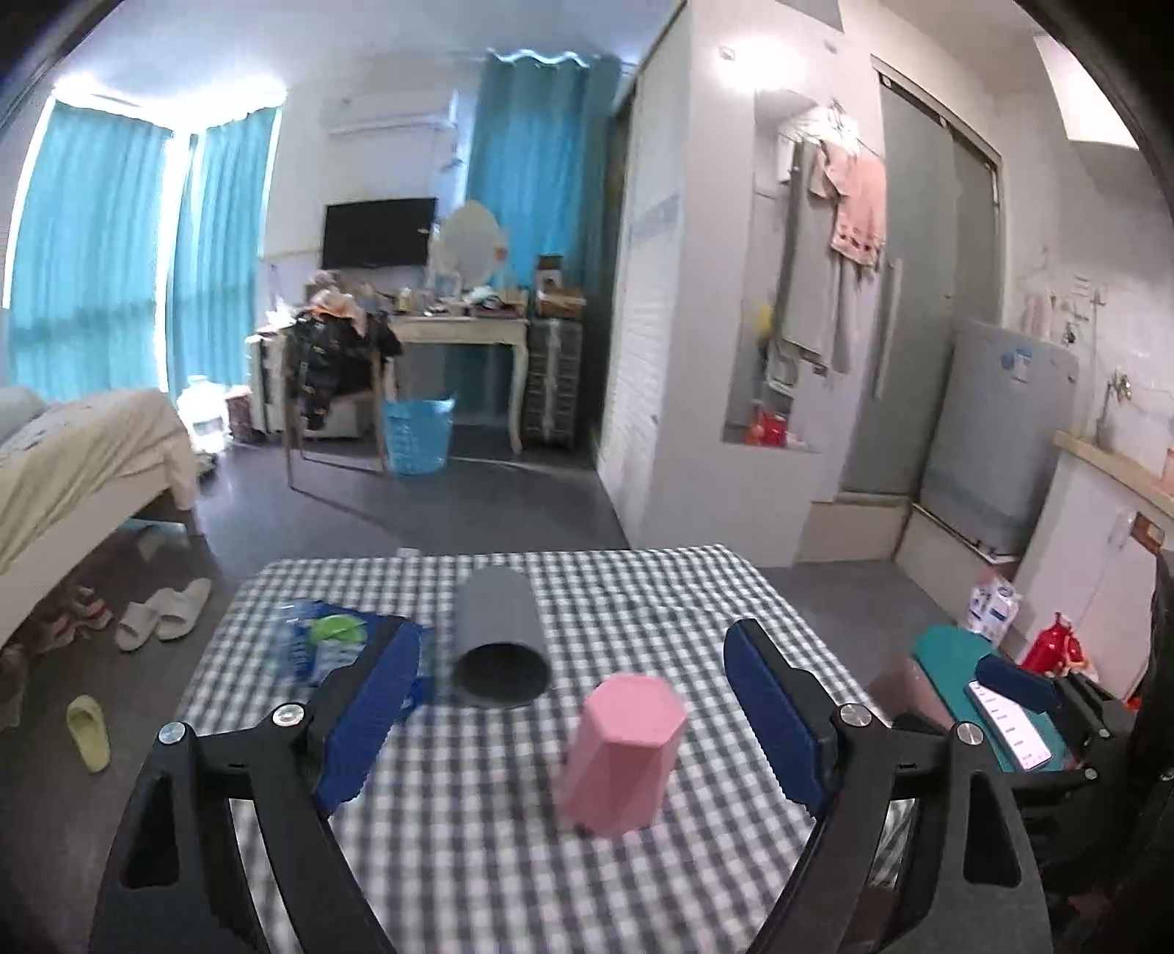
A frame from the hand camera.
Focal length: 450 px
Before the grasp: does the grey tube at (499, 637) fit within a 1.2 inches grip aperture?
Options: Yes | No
No
